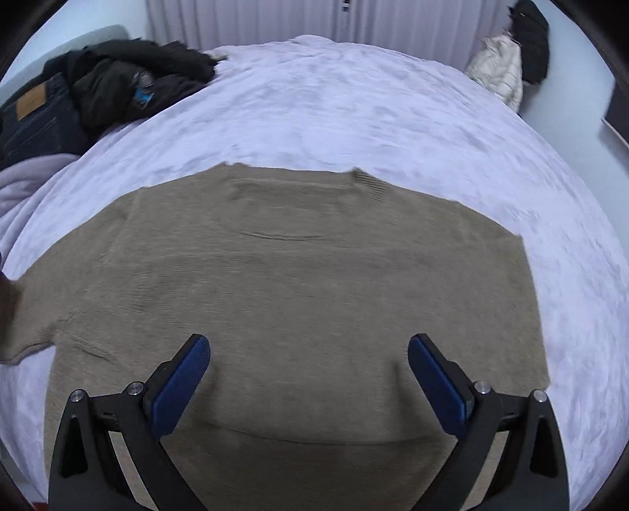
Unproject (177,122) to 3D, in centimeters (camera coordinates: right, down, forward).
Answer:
(-22.8, -25.5, 32.1)

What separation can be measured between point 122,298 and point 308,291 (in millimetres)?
149

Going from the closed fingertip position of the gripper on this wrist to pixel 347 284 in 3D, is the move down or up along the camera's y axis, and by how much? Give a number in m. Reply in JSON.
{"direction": "up", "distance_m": 0.026}

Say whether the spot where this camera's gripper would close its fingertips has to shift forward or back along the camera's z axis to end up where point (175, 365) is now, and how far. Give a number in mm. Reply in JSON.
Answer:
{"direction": "back", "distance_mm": 50}

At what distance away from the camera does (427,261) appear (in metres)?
0.169

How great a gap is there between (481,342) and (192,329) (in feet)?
0.662

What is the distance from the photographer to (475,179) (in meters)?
0.234

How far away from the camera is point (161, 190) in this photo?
0.210 m

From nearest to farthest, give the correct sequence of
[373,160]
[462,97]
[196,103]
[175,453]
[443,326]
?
[175,453] → [443,326] → [373,160] → [196,103] → [462,97]

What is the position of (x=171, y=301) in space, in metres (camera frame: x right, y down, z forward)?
(-0.097, 0.024, 0.153)

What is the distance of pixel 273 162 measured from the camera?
240 mm

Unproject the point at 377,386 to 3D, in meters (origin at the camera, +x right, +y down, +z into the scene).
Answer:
(0.041, 0.069, 0.126)

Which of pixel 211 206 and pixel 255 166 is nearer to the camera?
pixel 211 206

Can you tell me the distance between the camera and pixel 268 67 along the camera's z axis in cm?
50.0

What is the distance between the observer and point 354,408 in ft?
0.391

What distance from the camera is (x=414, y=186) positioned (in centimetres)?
22.6

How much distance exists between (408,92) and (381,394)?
0.556 m

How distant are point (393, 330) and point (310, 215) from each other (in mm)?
112

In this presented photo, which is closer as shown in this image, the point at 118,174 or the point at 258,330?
the point at 258,330

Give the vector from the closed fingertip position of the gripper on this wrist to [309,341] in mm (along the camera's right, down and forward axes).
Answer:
(0, 8, 12)

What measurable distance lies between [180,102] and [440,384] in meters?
0.592

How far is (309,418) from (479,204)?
0.868 ft

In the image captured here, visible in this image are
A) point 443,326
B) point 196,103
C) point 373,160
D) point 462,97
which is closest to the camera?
point 443,326

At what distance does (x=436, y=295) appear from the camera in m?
0.155

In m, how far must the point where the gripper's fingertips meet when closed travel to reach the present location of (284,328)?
0.022

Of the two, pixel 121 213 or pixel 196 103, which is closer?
pixel 121 213

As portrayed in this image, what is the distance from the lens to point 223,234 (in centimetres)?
18.5
